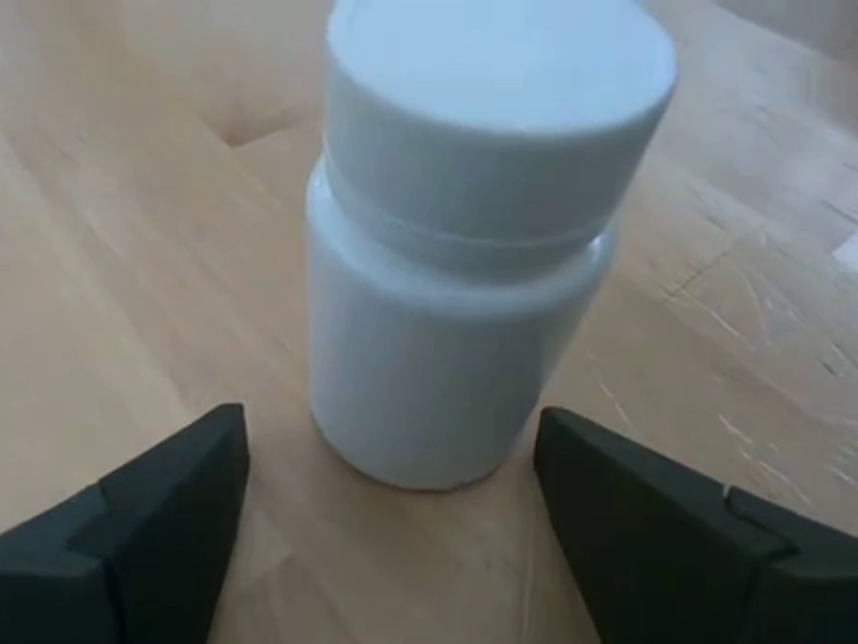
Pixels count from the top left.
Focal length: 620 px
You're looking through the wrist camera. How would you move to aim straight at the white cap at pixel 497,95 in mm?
It needs 4mm to the right and 57mm up.
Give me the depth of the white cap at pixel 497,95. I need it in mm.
58mm from the camera.
